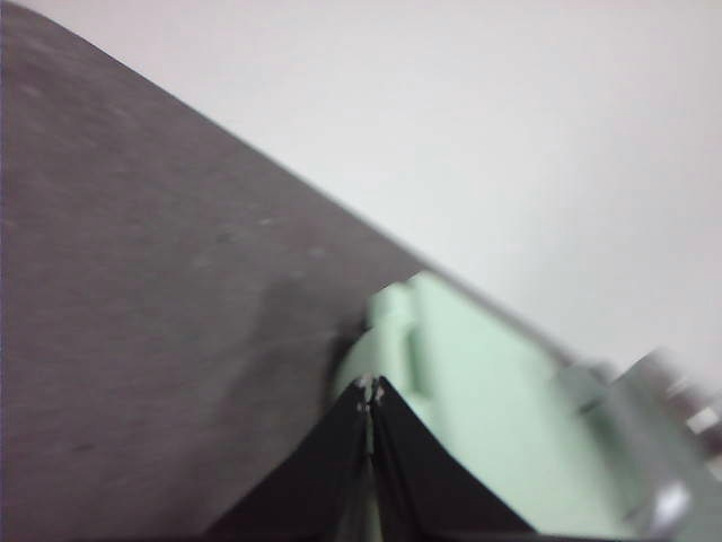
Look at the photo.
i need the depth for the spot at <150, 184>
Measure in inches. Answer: I'd say 18.0 inches.
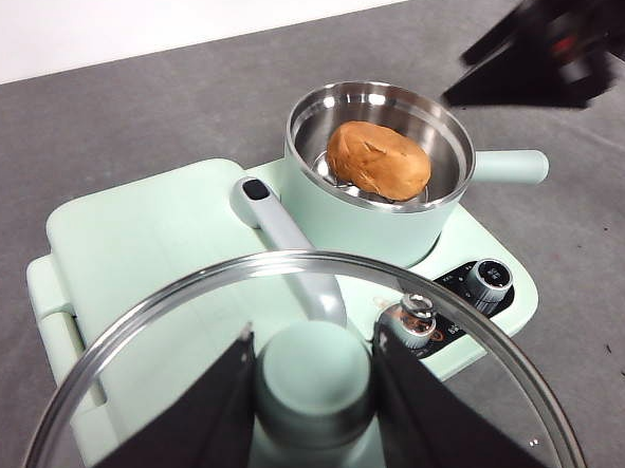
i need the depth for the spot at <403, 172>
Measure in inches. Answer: I'd say 15.0 inches.
